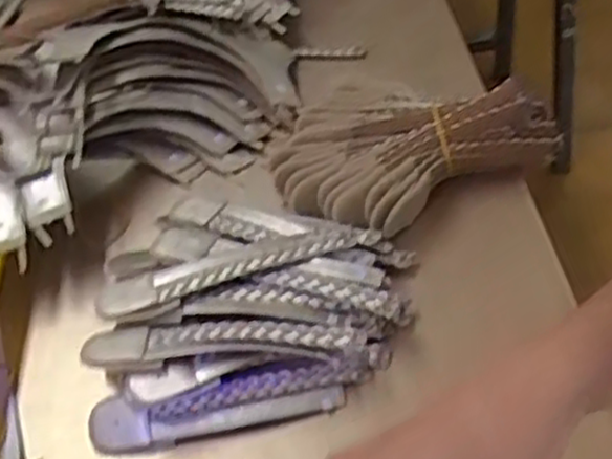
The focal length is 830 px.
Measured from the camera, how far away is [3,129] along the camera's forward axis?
1.798 ft

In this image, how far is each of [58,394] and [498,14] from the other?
55.61 inches

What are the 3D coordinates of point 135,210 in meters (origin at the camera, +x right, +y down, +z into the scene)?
(-0.121, -0.014, 0.595)

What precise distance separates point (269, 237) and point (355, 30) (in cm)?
28.8

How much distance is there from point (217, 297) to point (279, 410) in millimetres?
74

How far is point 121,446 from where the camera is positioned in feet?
1.50

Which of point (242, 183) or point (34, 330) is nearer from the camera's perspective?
point (34, 330)

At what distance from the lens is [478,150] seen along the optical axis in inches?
21.93

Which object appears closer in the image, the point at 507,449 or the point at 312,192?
the point at 507,449

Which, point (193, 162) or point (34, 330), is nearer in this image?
point (34, 330)

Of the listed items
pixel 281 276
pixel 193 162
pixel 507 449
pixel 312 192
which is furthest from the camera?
pixel 193 162

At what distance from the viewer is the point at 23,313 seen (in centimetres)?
52.6

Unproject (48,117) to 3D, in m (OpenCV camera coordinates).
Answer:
(-0.169, -0.073, 0.551)

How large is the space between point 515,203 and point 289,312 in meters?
0.19

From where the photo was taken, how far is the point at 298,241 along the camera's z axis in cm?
50.2

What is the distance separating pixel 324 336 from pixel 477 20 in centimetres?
135.2

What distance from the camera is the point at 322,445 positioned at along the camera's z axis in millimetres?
457

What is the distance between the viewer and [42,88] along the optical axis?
21.92 inches

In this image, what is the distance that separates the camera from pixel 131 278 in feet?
1.65

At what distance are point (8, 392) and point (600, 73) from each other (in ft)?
5.52

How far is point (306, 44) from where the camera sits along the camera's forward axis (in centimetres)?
69.6

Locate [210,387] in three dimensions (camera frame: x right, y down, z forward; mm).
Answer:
(-53, 87, 459)

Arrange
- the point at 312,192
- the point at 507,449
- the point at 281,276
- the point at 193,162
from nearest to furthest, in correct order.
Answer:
1. the point at 507,449
2. the point at 281,276
3. the point at 312,192
4. the point at 193,162
